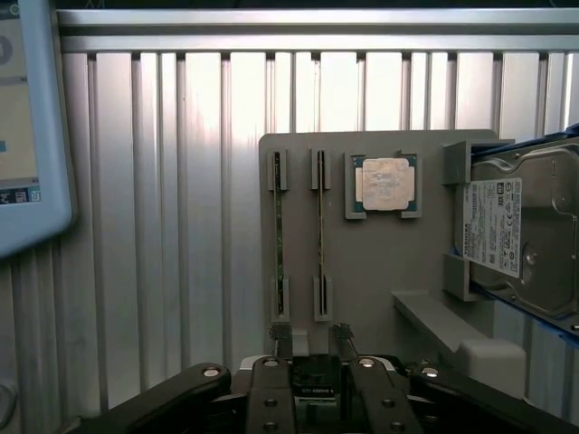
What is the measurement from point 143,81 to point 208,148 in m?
0.083

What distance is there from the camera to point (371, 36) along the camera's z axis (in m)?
0.311

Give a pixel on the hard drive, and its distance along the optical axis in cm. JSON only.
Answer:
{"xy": [534, 226], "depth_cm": 20.3}

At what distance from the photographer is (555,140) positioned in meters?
0.189

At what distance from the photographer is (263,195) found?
316mm

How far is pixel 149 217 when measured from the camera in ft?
1.061

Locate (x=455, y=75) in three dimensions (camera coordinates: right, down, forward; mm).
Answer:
(148, -130, 313)

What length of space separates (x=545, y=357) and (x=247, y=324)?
0.915 ft

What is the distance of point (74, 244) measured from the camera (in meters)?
0.325

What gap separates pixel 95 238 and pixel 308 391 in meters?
0.231

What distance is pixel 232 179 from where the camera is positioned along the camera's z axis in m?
0.319

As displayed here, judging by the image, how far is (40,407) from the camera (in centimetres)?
33.8

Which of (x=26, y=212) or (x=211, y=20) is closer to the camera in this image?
(x=26, y=212)

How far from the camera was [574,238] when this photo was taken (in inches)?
6.91

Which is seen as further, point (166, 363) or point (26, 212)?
point (166, 363)

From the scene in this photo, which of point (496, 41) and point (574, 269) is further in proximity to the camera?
point (496, 41)

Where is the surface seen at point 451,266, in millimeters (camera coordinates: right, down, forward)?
(138, 38, 299)

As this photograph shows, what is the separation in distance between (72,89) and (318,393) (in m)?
0.327
